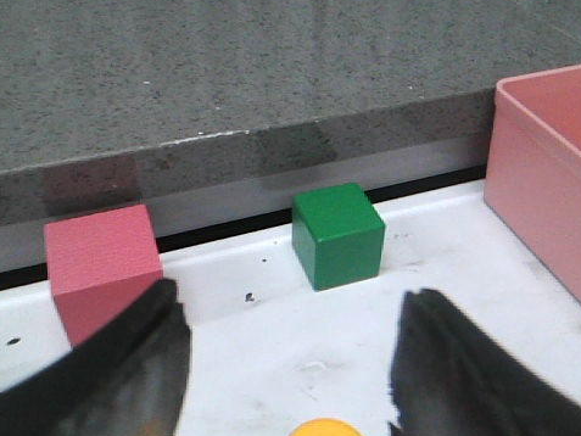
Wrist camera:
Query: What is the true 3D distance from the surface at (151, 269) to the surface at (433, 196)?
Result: 24.3 centimetres
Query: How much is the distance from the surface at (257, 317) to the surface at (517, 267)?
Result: 18.7 centimetres
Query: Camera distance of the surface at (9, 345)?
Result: 37.4 centimetres
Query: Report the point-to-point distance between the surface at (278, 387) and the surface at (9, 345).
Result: 16.6 centimetres
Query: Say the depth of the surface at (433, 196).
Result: 48.1 centimetres
